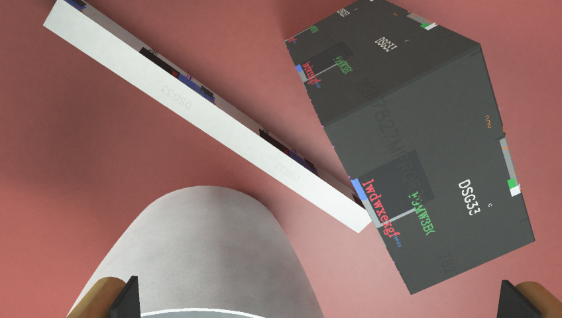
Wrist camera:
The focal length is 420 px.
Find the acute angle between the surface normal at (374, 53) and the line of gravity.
90 degrees
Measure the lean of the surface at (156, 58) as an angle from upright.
0 degrees
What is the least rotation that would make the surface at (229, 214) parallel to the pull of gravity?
11 degrees
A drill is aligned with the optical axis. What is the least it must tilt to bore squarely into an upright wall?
61 degrees
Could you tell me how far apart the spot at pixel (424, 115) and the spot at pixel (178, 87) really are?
12.4 cm
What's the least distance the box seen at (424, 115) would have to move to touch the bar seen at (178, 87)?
1.3 cm
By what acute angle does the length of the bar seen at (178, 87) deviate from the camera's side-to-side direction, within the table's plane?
40 degrees
